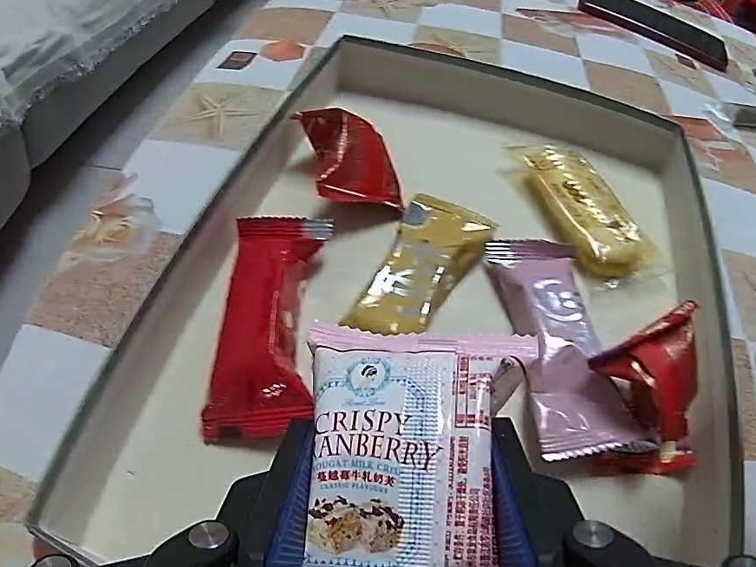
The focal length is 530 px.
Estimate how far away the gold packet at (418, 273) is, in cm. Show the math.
Physical size ≈ 2.7 cm
Endpoints: (388, 255), (449, 291)
Size in the image = sqrt((449 - 388)^2 + (291 - 255)^2) = 71 px
Distance = focal length * physical size / size in the image = 530 * 2.7 / 71 = 20.2 cm
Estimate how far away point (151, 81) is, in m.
1.188
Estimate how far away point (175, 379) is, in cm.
18.0
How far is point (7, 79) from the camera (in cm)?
62.5
